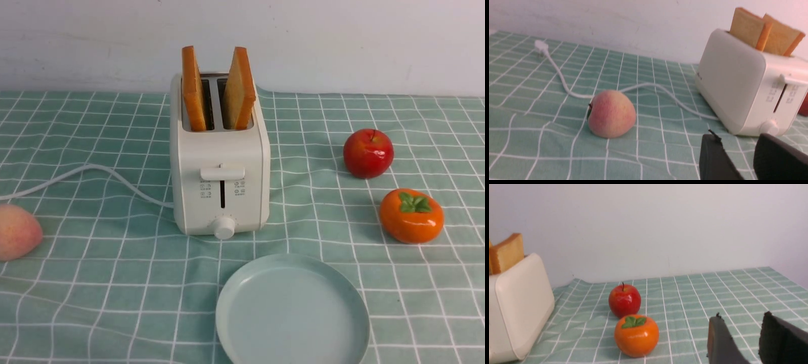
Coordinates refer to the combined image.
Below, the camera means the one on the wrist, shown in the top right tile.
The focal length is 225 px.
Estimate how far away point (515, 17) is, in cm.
68.1
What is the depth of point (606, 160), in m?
0.30
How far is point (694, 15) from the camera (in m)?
0.70
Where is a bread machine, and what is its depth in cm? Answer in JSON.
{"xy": [740, 82], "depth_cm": 42.1}
